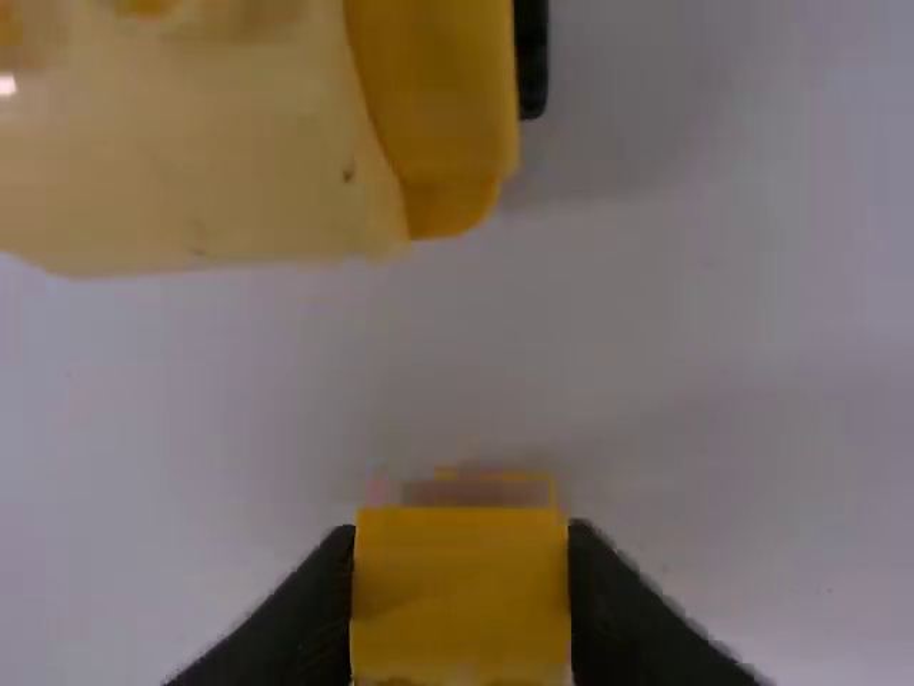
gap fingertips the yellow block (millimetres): 16
